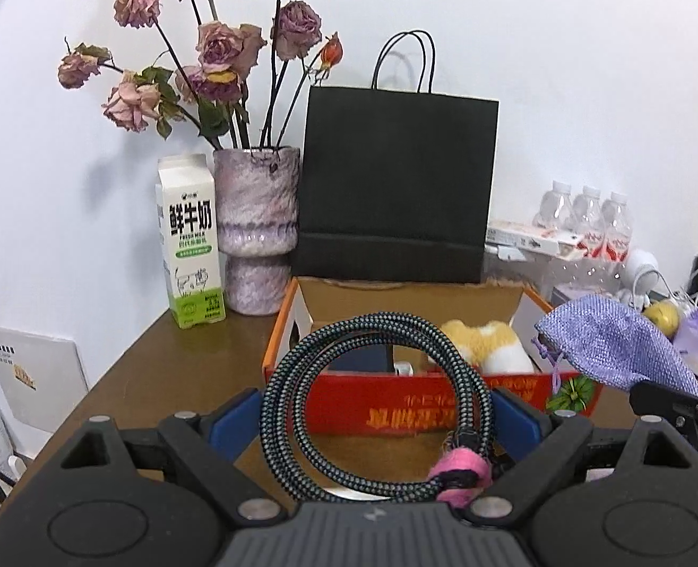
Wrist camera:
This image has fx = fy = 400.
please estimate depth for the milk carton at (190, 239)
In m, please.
Maybe 0.495 meters.
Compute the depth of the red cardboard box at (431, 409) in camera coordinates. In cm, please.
The camera is 32.6 centimeters from the red cardboard box at (431, 409).
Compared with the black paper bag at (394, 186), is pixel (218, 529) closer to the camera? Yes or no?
yes
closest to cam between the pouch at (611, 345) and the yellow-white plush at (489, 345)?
That would be the pouch.
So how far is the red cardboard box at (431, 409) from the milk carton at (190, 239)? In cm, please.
Around 36.7 centimeters.
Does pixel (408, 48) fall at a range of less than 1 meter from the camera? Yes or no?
yes
